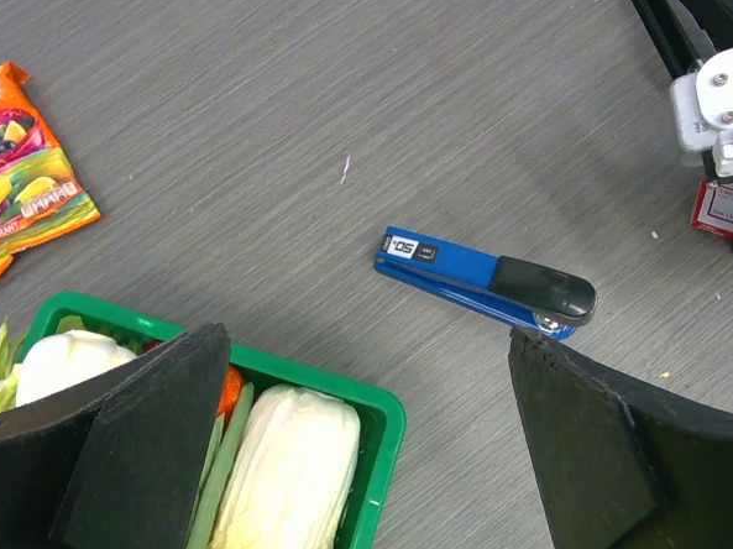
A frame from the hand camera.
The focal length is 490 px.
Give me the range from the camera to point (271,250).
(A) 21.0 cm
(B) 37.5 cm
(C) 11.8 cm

B

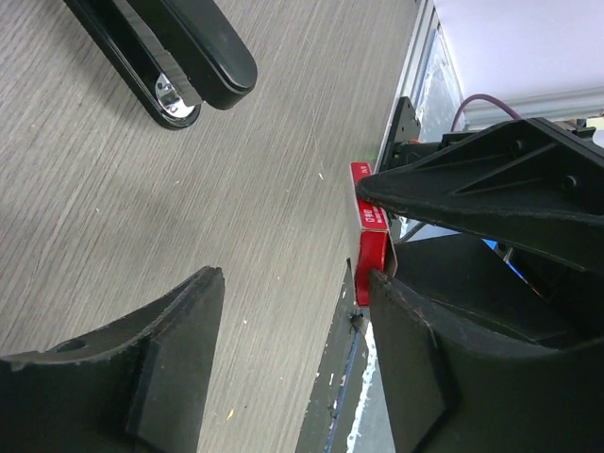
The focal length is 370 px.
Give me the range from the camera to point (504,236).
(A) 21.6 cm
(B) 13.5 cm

B

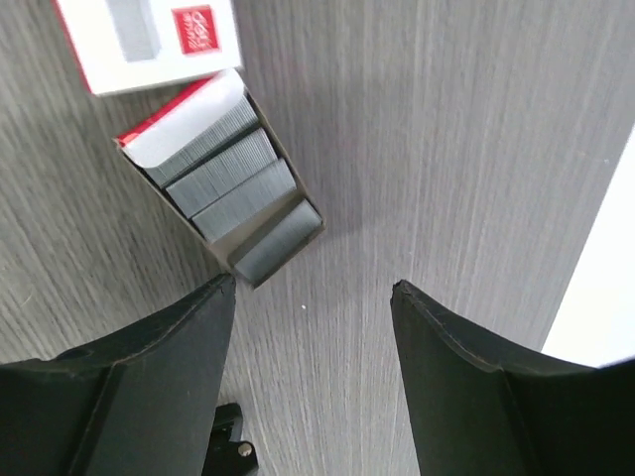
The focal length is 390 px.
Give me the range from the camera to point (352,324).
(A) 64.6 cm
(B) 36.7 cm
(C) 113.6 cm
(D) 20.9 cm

D

